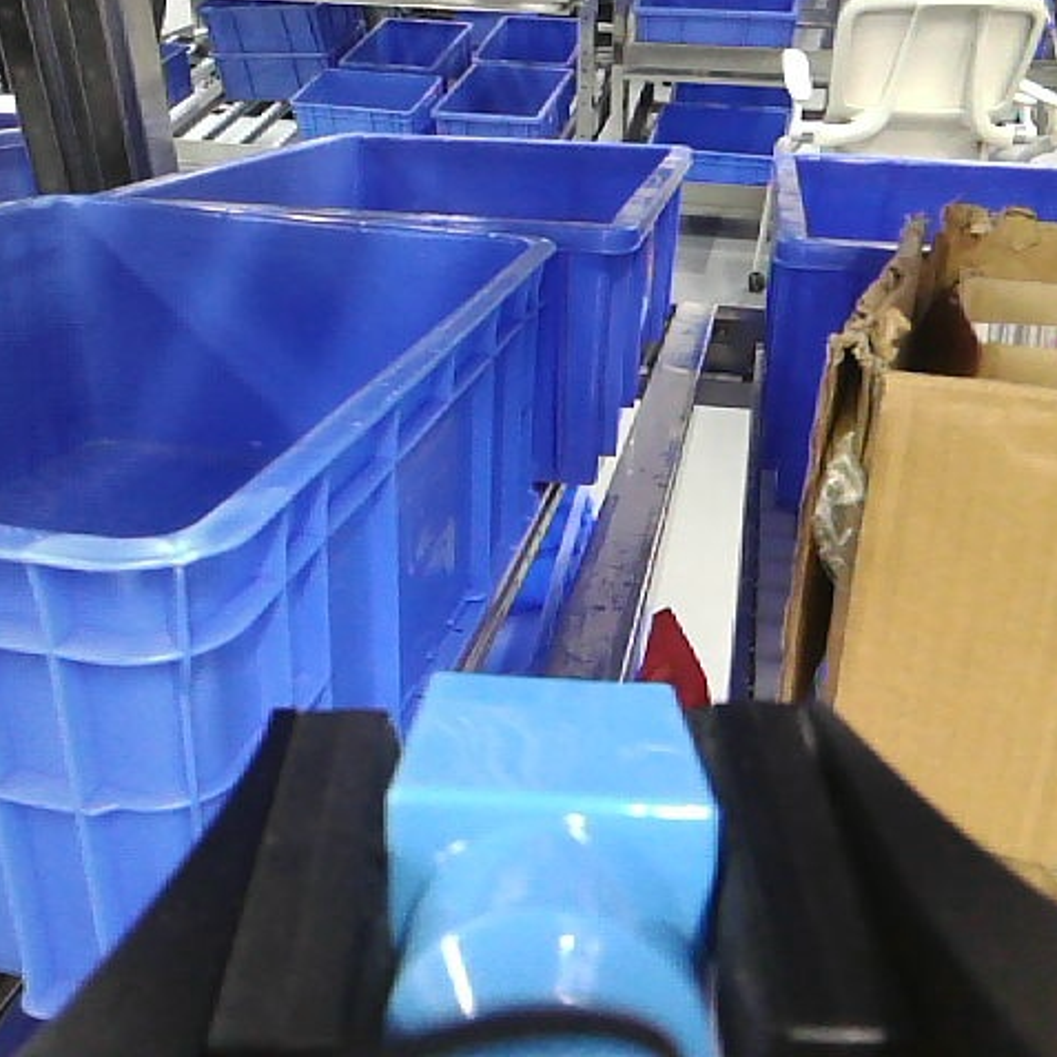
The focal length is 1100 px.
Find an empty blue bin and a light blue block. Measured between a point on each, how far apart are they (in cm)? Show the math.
Empty blue bin: pixel (125, 504), depth ≈ 65.8 cm
Light blue block: pixel (550, 849), depth ≈ 9.5 cm
Difference across the image ≈ 24.8 cm
Depth difference = 65.8 − 9.5 = 56.3 cm
Distance = √(difference across the image² + depth difference²) = √(24.8² + 56.3²) = 61.5 cm
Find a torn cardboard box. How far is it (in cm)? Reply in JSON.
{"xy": [1047, 572], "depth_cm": 30.2}
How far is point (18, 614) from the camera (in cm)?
25.6
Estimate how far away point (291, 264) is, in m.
0.666
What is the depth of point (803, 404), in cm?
69.5
